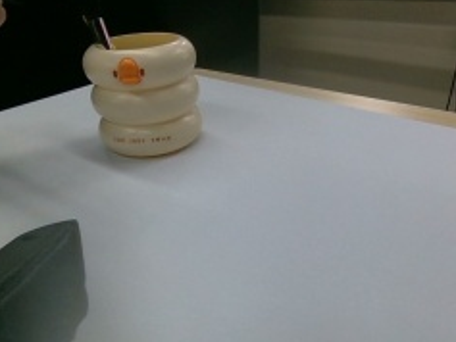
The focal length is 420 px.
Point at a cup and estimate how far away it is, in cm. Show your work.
Pixel: (141, 97)
Edge pixels: (91, 99), (197, 90)
Size in the image = √((197 - 91)² + (99 - 90)²) = 106 px
Actual size ≈ 9.5 cm
Depth = focal length × actual size / size in the image = 420 × 9.5 / 106 = 37.6 cm
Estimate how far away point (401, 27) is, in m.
1.388
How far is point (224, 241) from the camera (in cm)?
27.7
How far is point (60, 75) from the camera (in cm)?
89.3
